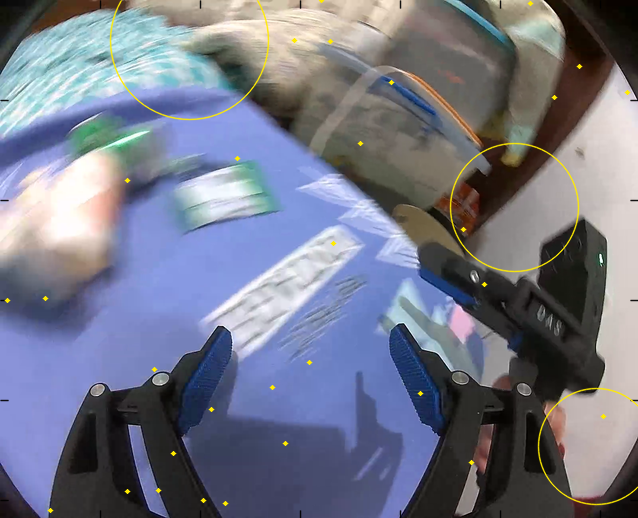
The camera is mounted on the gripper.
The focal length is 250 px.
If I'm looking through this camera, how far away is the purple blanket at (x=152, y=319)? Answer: roughly 12.5cm
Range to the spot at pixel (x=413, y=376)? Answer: roughly 8.3cm
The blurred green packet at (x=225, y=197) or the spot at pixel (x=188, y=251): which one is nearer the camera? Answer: the spot at pixel (x=188, y=251)
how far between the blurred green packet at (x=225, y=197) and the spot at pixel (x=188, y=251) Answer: roughly 6.1cm
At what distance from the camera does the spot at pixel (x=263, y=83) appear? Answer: roughly 43.6cm
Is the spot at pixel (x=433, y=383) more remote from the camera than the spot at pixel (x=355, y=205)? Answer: no
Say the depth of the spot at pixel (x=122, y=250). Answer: roughly 13.8cm
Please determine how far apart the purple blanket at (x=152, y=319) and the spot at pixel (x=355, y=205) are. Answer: roughly 26.5cm
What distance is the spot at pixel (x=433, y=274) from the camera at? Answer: roughly 13.4cm
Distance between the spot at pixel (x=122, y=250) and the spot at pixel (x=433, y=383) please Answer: roughly 19.8cm
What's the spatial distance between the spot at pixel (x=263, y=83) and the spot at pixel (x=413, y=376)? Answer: roughly 60.3cm
